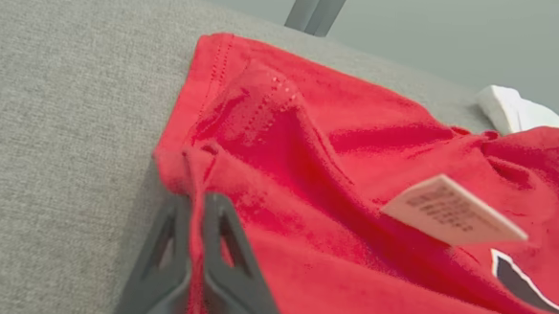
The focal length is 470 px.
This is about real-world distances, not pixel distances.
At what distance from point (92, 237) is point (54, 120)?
5.8 centimetres

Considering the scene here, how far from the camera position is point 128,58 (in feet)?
0.736

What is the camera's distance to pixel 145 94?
20.8cm

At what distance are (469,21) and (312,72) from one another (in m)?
0.550

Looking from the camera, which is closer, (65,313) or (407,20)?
(65,313)

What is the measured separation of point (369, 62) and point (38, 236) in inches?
11.21

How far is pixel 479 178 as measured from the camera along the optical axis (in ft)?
0.842

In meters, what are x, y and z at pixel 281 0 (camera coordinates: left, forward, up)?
(-0.001, 0.661, 0.213)

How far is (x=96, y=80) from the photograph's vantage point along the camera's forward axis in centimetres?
20.0

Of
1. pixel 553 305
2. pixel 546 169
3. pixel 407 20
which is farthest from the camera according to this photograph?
pixel 407 20

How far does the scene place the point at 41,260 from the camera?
129mm

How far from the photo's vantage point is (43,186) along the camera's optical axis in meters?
0.148

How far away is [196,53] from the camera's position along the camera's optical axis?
0.246 metres

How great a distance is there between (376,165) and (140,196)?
113 millimetres

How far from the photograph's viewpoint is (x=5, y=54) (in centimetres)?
18.8

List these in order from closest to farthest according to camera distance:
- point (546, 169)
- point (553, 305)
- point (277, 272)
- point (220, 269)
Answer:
point (220, 269) → point (277, 272) → point (553, 305) → point (546, 169)

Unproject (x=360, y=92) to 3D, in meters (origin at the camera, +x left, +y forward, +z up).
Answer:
(-0.041, 0.262, 0.034)

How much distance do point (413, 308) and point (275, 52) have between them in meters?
0.176

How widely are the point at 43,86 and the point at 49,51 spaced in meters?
0.029

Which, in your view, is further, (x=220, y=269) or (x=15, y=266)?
(x=15, y=266)

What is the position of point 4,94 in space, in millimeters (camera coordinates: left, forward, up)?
(109, 170, 26)

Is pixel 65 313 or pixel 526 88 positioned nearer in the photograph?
pixel 65 313

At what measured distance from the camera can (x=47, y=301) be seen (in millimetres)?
121
